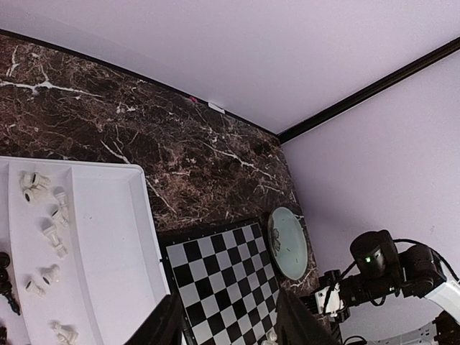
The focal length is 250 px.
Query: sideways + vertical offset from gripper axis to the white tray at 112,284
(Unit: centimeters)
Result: It's 14.6 cm left and 15.3 cm down.
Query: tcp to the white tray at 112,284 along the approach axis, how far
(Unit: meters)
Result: Looks like 0.129 m.
